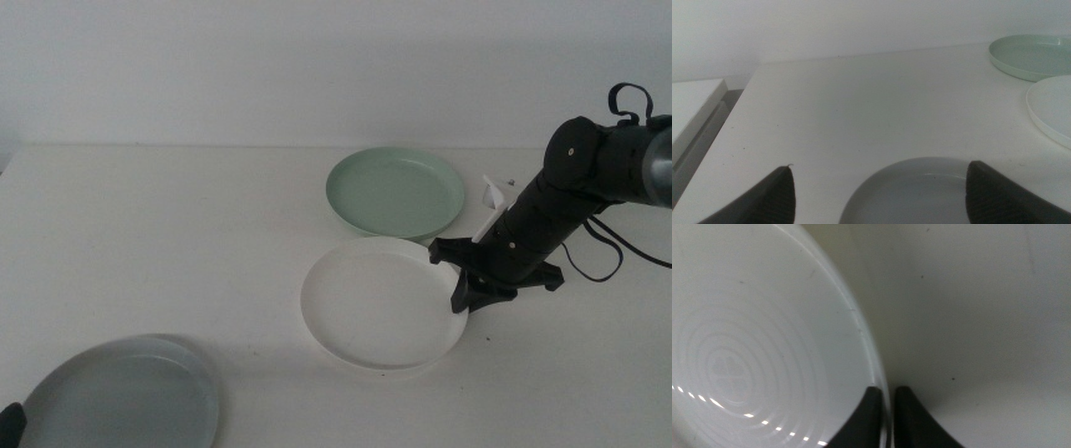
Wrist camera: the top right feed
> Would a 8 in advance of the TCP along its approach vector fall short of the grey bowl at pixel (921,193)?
no
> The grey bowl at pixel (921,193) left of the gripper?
no
